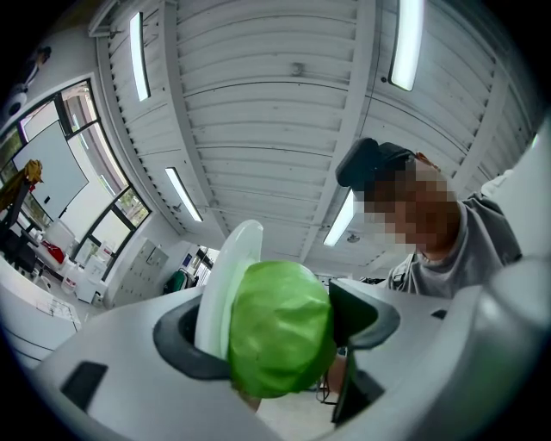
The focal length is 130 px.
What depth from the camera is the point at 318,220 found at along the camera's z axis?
202.2cm

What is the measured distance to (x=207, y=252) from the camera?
5.88 m

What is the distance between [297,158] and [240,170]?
33.02 inches

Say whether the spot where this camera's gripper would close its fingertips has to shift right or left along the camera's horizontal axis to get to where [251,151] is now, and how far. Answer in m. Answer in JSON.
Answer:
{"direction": "left", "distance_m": 0.340}

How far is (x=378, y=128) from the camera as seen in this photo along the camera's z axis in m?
1.01

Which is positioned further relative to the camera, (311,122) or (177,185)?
(177,185)

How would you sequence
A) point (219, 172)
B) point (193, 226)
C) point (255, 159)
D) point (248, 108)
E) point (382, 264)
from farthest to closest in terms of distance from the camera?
point (193, 226)
point (382, 264)
point (219, 172)
point (255, 159)
point (248, 108)

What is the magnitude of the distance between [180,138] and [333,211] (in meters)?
2.50

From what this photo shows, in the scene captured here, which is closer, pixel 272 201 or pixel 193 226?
pixel 272 201

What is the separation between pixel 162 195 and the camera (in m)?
2.69

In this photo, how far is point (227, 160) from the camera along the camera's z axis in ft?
5.61

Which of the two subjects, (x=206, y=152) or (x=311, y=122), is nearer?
(x=311, y=122)

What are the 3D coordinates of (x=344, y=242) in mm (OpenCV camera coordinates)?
(1448, 485, 2604)

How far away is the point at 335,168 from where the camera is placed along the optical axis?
55.26 inches

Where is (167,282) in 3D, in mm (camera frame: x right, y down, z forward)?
(-3481, 1968, 3158)

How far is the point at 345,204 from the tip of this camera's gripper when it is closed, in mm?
1553

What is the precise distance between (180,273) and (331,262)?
463.7 cm

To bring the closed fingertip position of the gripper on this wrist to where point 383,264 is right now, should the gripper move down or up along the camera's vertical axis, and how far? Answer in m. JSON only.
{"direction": "down", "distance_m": 1.224}

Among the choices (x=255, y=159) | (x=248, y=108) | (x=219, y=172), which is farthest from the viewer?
(x=219, y=172)

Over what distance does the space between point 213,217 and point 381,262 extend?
14.091 feet

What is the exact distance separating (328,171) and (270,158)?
2.486ft

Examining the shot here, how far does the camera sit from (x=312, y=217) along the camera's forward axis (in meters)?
2.25

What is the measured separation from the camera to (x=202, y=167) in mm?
1838

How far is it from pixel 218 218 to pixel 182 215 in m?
1.55

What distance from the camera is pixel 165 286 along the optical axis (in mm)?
2952

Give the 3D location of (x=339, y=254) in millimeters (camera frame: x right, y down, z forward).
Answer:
(1548, 864, 3015)

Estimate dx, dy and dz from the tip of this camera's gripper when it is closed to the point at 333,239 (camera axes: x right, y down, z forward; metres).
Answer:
(0.884, 0.264, 1.856)
